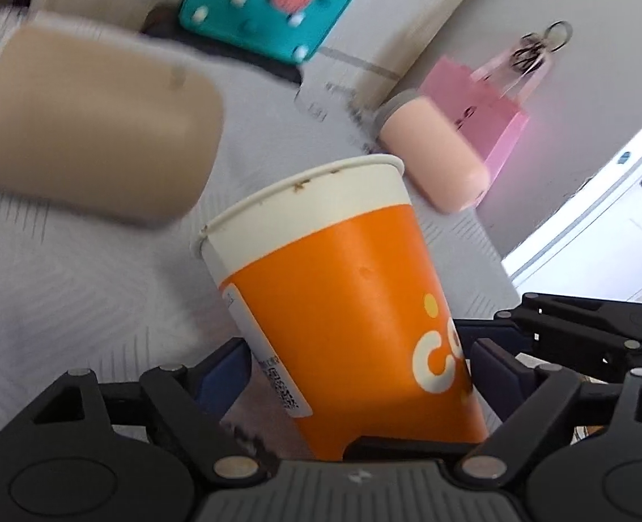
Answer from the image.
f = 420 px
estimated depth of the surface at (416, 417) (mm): 121
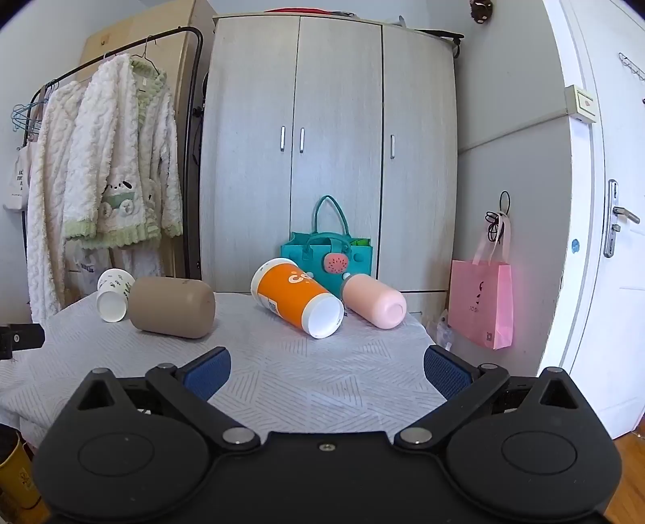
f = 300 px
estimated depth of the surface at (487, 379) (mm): 78
